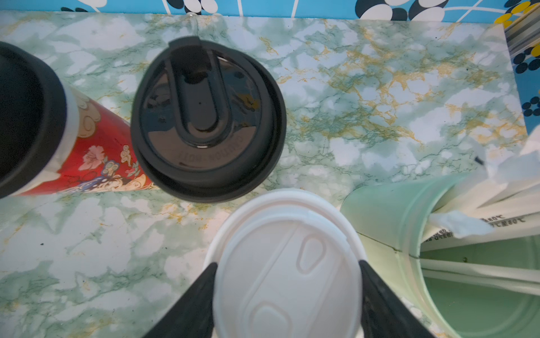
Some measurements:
**Question:** By how much should the gripper move forward to bring its tips level with the black-lidded cup at (204, 117), in centimeters? No need to be exact.
**Answer:** ~3 cm

**Question:** how far ahead along the gripper direction is the green straw cup at (394, 223)
Answer in centimeters. No need to be exact.
**Answer:** ~6 cm

**Question:** How much do the fingers need to go left or right to get in line with the black-lidded cup at (204, 117), in centimeters? No need to be exact.
**Answer:** 4 cm left

**Question:** How far do the fingertips need to slide left or right to match up with the green straw cup at (394, 223), in centimeters? No need to be exact.
**Answer:** 9 cm right

